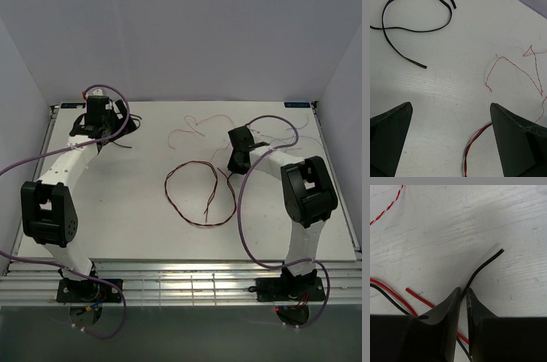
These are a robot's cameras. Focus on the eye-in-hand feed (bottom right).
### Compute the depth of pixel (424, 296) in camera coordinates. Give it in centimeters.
16.0

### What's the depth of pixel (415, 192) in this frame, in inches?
5.0

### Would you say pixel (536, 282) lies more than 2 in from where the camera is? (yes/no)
yes

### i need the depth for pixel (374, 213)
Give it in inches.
5.6

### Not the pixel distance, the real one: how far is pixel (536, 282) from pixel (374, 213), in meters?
0.166

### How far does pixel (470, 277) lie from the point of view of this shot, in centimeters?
14.3

